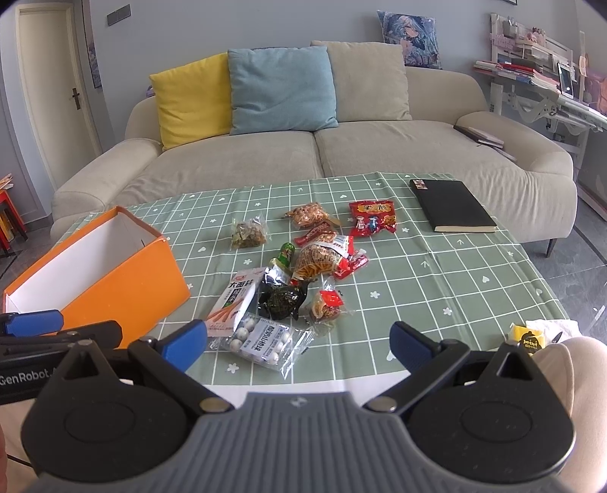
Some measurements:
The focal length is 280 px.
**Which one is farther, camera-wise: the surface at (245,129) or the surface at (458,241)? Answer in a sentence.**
Looking at the surface at (245,129) and the surface at (458,241), the one further back is the surface at (245,129).

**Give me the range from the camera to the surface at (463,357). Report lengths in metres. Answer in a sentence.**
The surface at (463,357) sits 0.07 metres from the camera.

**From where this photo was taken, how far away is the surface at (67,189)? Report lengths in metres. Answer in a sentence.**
The distance between the camera and the surface at (67,189) comes out to 0.76 metres.

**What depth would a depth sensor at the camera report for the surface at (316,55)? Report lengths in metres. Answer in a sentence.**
Along the camera's viewing axis, the surface at (316,55) is 0.96 metres out.

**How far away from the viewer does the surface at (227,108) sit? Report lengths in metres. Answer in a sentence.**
The photo places the surface at (227,108) at a depth of 1.07 metres.

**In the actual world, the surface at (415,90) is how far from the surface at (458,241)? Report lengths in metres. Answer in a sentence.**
Measured in 3D, the distance from the surface at (415,90) to the surface at (458,241) is 1.03 metres.

